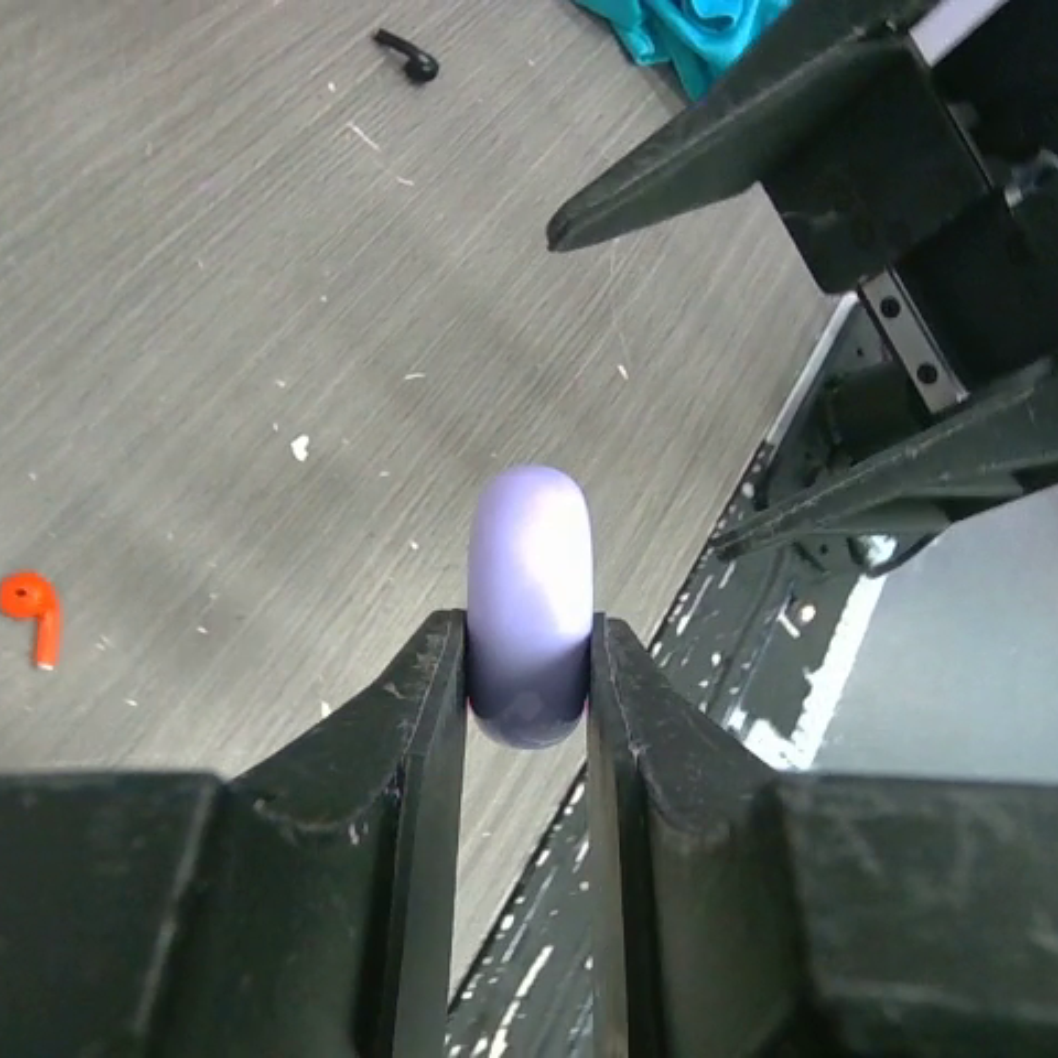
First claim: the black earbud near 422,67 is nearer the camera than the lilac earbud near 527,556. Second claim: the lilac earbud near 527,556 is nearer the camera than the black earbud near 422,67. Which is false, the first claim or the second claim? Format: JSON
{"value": "the first claim"}
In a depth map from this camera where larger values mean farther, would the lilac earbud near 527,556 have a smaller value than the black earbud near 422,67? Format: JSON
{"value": "yes"}
